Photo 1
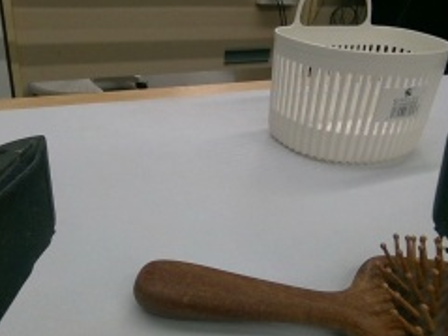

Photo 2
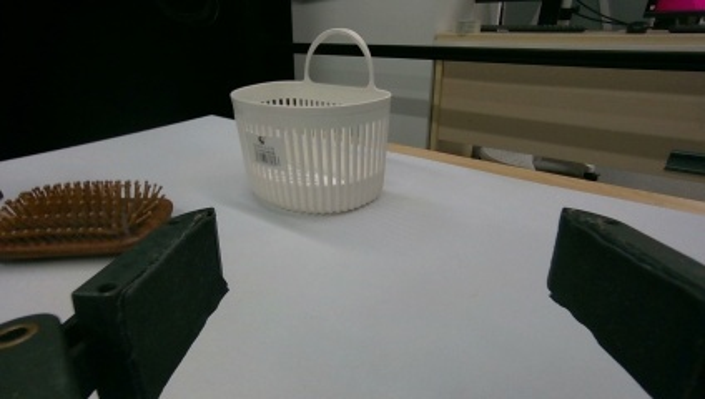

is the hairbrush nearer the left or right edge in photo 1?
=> right
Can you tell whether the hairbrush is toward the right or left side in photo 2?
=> left
